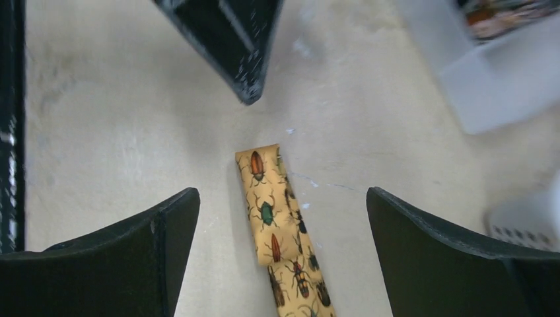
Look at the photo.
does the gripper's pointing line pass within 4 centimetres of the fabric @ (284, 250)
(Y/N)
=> N
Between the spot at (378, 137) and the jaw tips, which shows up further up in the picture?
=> the spot at (378, 137)
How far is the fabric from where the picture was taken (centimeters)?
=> 21.7 centimetres
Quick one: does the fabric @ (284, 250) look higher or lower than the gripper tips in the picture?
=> lower
